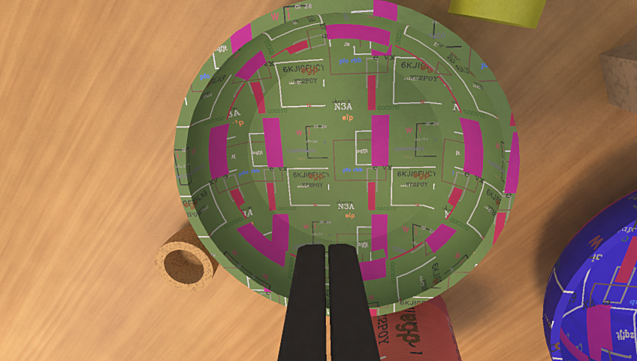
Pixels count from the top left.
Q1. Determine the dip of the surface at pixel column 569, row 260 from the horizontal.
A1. 79 degrees

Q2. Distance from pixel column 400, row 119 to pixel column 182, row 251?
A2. 13.8 cm

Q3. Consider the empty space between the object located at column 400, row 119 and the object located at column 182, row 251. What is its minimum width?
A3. 1.8 cm

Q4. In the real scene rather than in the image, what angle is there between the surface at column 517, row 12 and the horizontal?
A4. 12 degrees

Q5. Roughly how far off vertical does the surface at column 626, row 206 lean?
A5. 14 degrees

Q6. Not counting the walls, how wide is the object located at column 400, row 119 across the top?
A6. 12.6 cm

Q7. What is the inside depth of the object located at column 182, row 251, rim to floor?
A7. 1.6 cm

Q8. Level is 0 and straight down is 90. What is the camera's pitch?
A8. 66 degrees

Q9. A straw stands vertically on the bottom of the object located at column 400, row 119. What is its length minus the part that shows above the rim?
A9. 3.1 cm

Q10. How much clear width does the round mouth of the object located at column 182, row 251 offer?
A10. 2.1 cm

